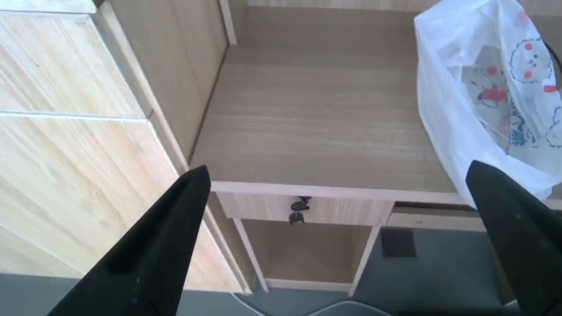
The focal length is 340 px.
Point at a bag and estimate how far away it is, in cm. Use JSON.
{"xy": [487, 92], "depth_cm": 57.9}
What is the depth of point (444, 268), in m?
1.13
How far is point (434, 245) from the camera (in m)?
1.18
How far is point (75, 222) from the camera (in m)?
0.66
